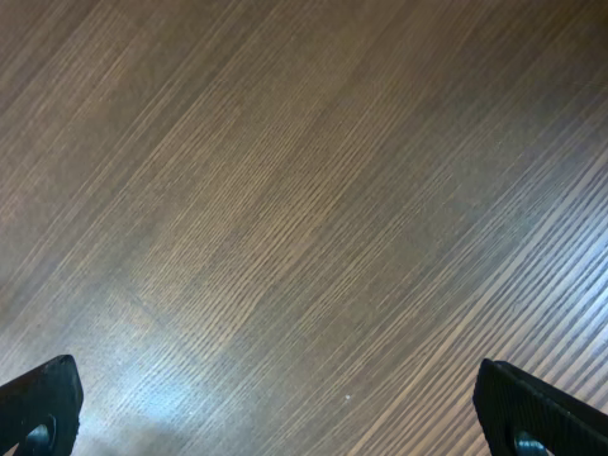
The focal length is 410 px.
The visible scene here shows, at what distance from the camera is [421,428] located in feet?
0.98

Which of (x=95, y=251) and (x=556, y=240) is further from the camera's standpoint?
(x=95, y=251)

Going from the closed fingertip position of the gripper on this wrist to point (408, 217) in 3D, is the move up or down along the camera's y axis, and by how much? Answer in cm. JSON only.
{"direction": "up", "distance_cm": 4.2}

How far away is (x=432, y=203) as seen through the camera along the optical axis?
0.985ft

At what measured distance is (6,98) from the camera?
0.33 metres

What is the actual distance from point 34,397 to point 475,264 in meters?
0.28

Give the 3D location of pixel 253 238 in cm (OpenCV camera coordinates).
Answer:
(-3.8, 0.8, 30.9)

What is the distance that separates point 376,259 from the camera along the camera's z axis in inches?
11.91

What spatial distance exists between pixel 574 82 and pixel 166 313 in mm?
342

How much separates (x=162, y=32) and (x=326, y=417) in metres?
0.32

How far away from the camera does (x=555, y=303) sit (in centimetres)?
29.3

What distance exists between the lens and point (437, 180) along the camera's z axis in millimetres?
300

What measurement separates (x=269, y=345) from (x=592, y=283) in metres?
0.23

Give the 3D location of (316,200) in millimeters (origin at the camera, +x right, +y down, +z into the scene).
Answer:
(9, -20, 306)

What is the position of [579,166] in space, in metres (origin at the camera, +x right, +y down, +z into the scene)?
(0.193, -0.043, 0.293)

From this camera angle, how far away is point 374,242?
303mm

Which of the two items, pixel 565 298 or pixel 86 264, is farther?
pixel 86 264

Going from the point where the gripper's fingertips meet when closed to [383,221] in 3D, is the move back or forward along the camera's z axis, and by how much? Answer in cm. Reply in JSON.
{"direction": "forward", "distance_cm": 20.8}

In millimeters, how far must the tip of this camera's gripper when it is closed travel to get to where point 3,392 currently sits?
55

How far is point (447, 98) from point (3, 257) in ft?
1.21

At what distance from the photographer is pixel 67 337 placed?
0.32 metres

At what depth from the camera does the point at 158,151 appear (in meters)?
0.32

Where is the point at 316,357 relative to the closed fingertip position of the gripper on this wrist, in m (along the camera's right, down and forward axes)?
(0.013, 0.061, 0.209)

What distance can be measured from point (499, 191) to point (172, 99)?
0.25 m
